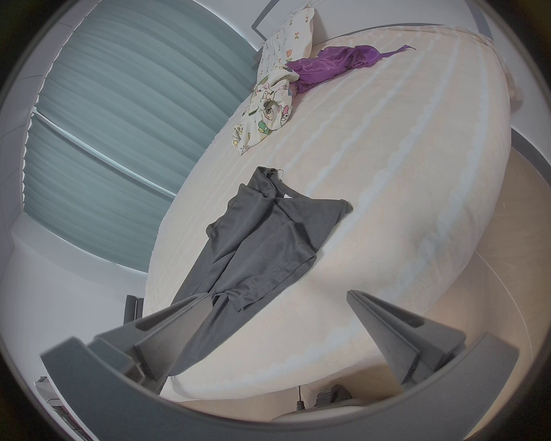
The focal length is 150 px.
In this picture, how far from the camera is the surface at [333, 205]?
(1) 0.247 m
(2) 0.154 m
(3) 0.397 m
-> 2
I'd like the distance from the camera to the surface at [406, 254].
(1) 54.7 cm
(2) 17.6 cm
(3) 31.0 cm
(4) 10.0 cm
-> 4
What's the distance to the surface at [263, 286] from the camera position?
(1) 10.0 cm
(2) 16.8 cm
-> 2
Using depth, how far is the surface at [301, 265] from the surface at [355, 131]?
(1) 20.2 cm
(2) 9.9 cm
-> 1
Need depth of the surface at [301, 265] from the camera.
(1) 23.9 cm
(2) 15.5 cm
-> 2
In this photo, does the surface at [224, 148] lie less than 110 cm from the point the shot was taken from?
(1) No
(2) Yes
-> 2
